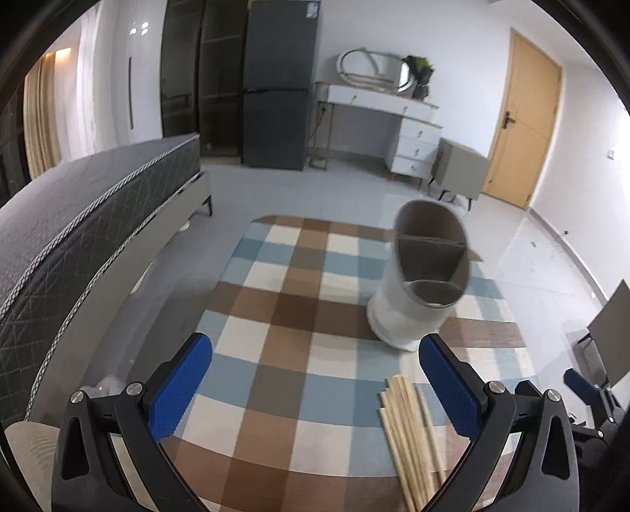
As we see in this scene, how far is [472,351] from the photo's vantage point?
12.73 inches

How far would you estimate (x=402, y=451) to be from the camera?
0.211m

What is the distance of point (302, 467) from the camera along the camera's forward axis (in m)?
0.197

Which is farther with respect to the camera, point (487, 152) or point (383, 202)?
point (487, 152)

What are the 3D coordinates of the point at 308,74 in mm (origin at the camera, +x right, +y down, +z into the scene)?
(-40, -1326, 1267)

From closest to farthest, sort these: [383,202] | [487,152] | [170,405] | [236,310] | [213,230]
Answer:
1. [170,405]
2. [236,310]
3. [213,230]
4. [383,202]
5. [487,152]

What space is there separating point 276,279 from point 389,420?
28.1 centimetres

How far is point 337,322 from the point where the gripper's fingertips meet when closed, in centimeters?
23.0

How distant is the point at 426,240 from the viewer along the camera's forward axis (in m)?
0.275

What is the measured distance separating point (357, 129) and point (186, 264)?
1.930 m

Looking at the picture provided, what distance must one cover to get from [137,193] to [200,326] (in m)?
0.591

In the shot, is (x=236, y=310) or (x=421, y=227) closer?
(x=421, y=227)

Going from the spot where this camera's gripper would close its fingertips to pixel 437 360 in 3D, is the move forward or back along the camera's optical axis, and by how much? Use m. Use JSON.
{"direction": "back", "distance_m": 0.041}

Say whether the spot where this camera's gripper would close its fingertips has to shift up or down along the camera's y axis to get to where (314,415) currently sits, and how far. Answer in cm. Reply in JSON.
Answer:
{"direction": "down", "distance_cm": 13.6}

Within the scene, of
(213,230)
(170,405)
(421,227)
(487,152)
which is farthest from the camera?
(487,152)

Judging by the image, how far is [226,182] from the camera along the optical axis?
1548 mm

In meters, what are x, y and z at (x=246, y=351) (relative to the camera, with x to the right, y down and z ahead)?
(-0.090, 0.110, 0.301)

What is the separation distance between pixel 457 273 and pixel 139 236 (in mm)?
843

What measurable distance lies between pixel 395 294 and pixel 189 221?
3.792 ft

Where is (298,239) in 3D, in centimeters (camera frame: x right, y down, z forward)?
(-3.3, -6.0, 50.2)

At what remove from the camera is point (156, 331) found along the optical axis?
662 mm

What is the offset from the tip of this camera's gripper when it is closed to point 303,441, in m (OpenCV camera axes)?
(-0.012, 0.158, 0.091)

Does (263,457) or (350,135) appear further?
(350,135)

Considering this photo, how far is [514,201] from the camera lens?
2.178 metres

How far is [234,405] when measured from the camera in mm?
244

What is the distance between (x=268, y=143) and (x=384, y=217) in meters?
1.029

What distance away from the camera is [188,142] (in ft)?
2.738
